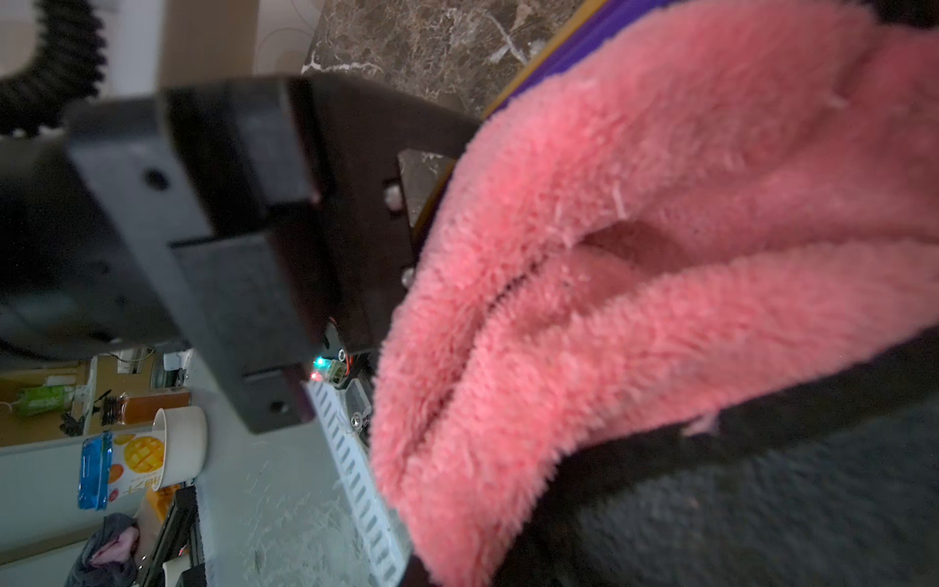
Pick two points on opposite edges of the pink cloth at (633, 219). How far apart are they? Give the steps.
Real size ≈ 6.6 cm
Edges: (552, 78), (740, 402)
Size in pixels = √((740 - 552)² + (402 - 78)²) = 375 px
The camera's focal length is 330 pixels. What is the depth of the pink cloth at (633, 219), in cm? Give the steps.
Distance = focal length · real size / size in pixels = 330 · 6.6 / 375 = 5.8 cm
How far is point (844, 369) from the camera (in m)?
0.06
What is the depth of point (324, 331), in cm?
7.3
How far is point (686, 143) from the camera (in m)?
0.06
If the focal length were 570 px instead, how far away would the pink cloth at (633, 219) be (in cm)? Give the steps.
Distance = focal length · real size / size in pixels = 570 · 6.6 / 375 = 10.0 cm
